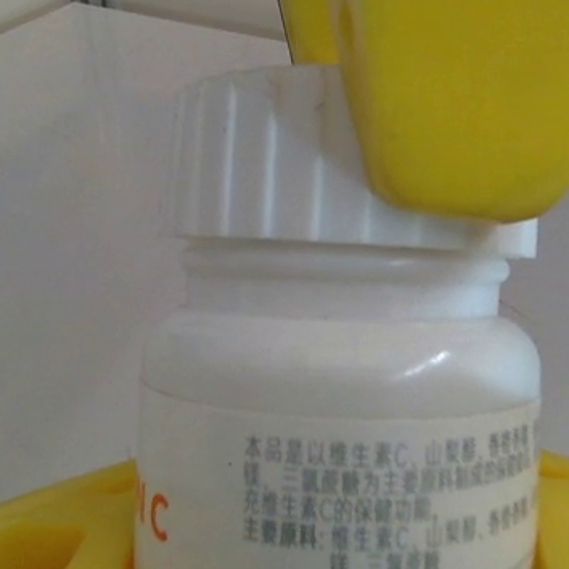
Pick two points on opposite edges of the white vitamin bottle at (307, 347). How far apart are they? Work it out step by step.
Real size ≈ 3.8 cm
Edges: (147, 347), (536, 347)
Size in the image = 536 − 147 = 389 px
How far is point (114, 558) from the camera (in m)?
0.06
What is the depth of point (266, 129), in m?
0.06
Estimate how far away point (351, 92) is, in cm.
5.1
